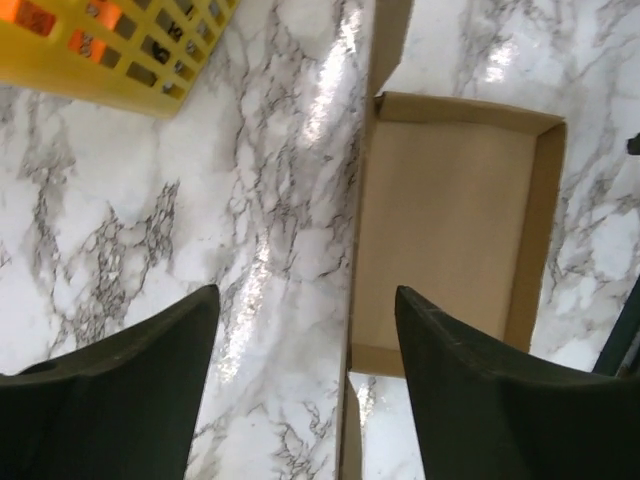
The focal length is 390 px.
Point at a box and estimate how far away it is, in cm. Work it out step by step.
Pixel: (458, 182)
Edge pixels: (356, 237), (546, 257)
Size in the image = √((546 - 356)² + (257 - 237)²) = 191 px
True size ≈ 14.1 cm
Distance = focal length · true size / size in the image = 390 · 14.1 / 191 = 28.8 cm
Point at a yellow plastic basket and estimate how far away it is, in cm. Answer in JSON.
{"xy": [134, 55], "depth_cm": 18.8}
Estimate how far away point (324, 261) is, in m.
0.313
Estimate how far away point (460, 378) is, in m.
0.088
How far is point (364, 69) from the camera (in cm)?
29.8
